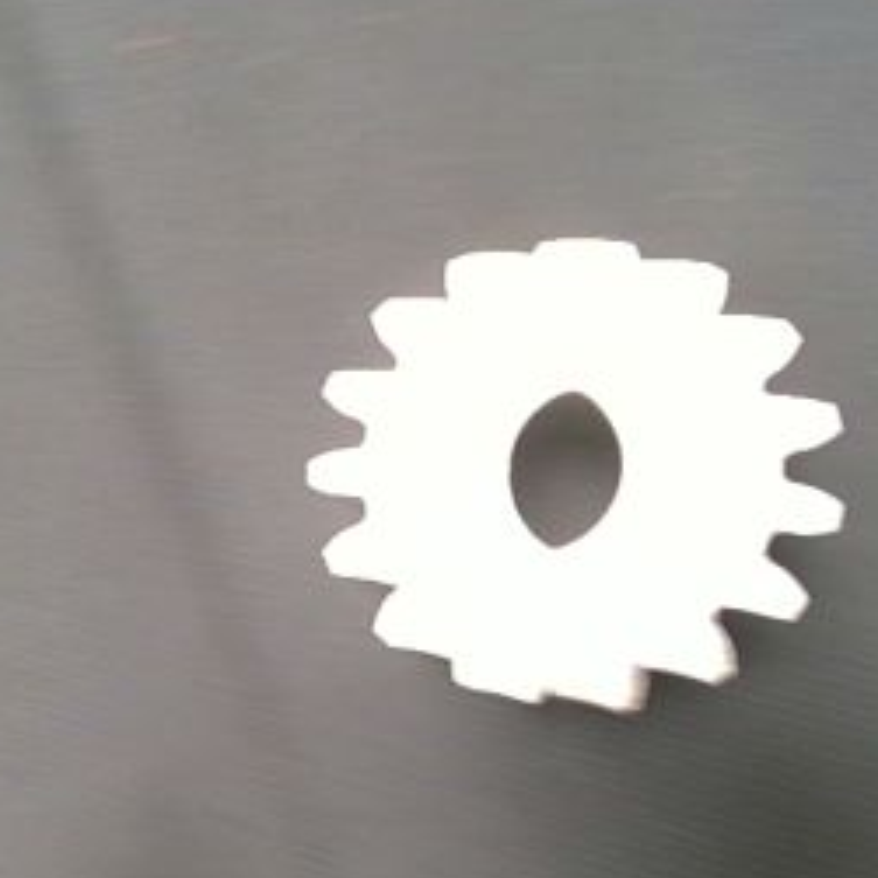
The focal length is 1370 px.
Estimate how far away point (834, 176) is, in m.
0.142
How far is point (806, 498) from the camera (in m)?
0.115
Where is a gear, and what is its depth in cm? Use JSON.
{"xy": [589, 320], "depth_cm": 12.0}
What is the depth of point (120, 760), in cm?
14.8
